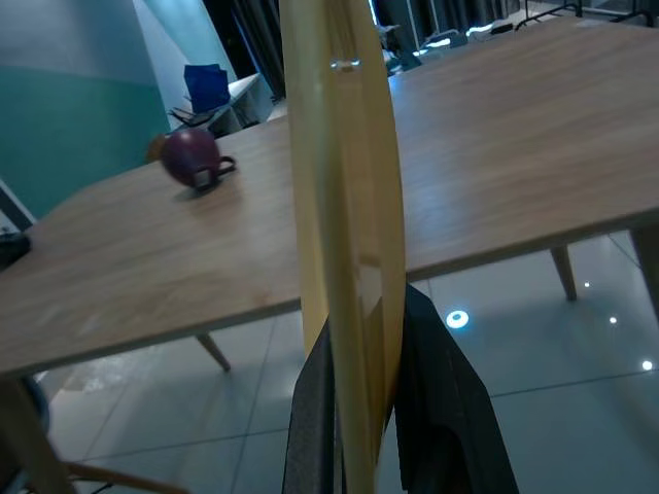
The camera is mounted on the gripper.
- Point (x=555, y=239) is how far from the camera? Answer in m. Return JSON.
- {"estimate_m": 0.252}
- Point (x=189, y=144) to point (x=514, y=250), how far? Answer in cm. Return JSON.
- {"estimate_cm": 48.1}
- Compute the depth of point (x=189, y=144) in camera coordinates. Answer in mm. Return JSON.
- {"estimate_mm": 593}
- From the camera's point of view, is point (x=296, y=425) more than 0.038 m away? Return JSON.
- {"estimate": true}
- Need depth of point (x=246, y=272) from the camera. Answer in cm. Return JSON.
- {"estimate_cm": 35.5}
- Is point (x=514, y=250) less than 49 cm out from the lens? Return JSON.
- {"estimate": true}
